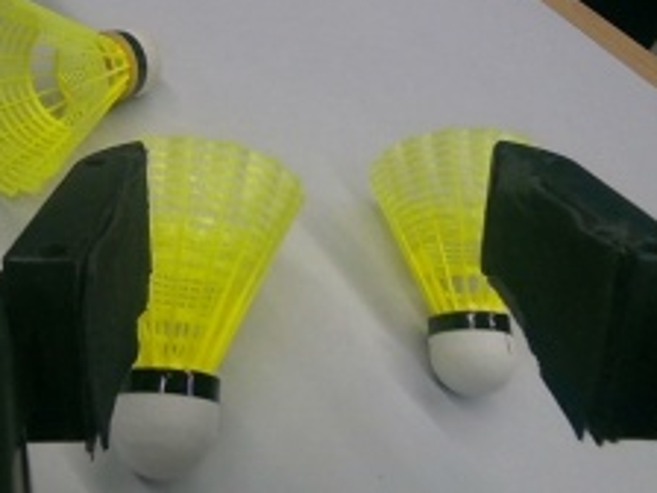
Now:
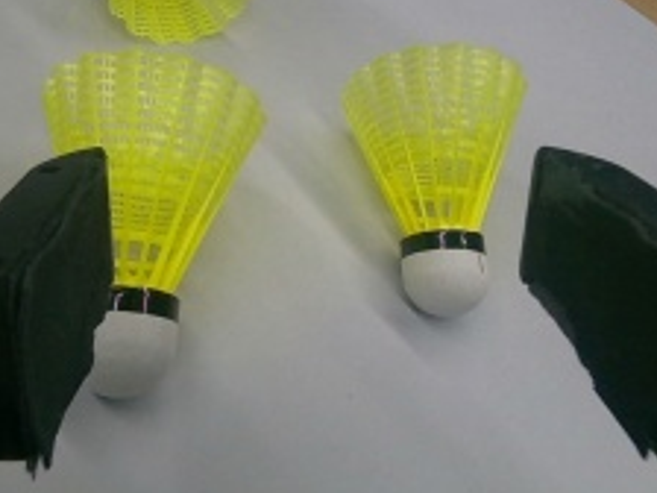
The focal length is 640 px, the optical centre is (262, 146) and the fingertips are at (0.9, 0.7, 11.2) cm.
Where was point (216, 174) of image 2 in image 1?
[258, 256]
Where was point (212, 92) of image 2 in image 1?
[258, 177]
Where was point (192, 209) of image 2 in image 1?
[235, 291]
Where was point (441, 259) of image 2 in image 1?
[470, 340]
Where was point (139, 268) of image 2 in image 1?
[184, 347]
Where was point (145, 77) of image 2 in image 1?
[195, 162]
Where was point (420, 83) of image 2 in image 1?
[450, 165]
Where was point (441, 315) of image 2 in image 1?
[468, 394]
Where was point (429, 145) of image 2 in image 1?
[458, 225]
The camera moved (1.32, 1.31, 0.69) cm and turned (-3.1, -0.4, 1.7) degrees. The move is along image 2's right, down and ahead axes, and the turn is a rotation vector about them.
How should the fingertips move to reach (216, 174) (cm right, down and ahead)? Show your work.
Same point in image 1: (258, 256)
Lens distortion: small
Corrected for the turn = (258, 256) rotated by (3.1, 0.4, -1.7) degrees = (265, 221)
Disparity in x = 265 - 216 = 49 px
Pixels from centre = 265 - 262 = 3 px
Depth = (focal length * move right - pixels from centre * move ahead) / disparity = (640 * 1.32 - 3 * 0.69) / 49 = (844.8 - 2.07) / 49 = 842.73 / 49 = 17.2 cm
Right of the camera = (x - centre x) * depth / focal length = (216 - 262) * 17.2 / 640 = -1.2 cm
Down from the camera = (y - centre y) * depth / focal length = (174 - 146) * 17.2 / 640 = 0.8 cm
From the fingertips = (right, down, depth) - fingertips = (-1.2, 0.8, 17.2) - (0.9, 0.7, 11.2) = (-2.1, 0.1, 6.0) cm
If I closed now, would that point be between the fingertips? no
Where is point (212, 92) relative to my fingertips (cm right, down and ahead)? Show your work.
Same point in image 1: (258, 177)
Lens distortion: small
Corrected for the turn = (258, 177) rotated by (3.1, 0.4, -1.7) degrees = (263, 142)
Disparity in x = 263 - 212 = 51 px
Pixels from centre = 263 - 262 = 1 px
Depth = (focal length * move right - pixels from centre * move ahead) / disparity = (640 * 1.32 - 1 * 0.69) / 51 = (844.8 - 0.69) / 51 = 844.11 / 51 = 16.6 cm
Right of the camera = (x - centre x) * depth / focal length = (212 - 262) * 16.6 / 640 = -1.3 cm
Down from the camera = (y - centre y) * depth / focal length = (92 - 146) * 16.6 / 640 = -1.4 cm
From the fingertips = (right, down, depth) - fingertips = (-1.3, -1.4, 16.6) - (0.9, 0.7, 11.2) = (-2.2, -2.1, 5.4) cm
If I closed now, would that point be between the fingertips? no
